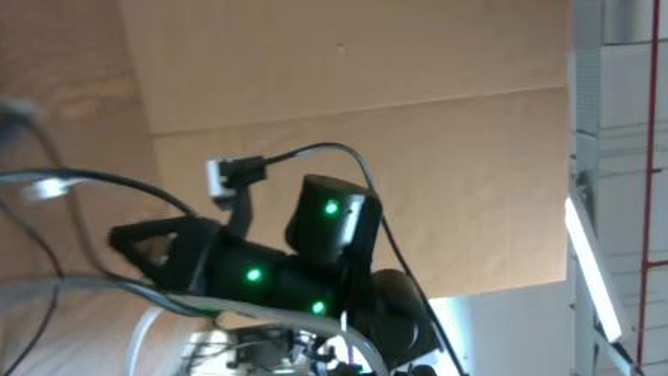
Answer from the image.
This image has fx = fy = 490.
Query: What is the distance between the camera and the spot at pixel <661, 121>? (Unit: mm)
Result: I'd say 2904 millimetres.
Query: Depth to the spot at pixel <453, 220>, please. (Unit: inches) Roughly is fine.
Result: About 37 inches.
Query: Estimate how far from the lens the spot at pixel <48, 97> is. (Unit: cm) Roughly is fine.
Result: Roughly 64 centimetres.
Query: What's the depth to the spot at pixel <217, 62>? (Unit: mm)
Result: I'd estimate 905 millimetres.
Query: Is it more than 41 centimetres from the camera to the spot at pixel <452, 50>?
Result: yes
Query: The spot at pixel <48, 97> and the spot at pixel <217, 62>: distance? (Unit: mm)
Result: Looks like 322 millimetres.
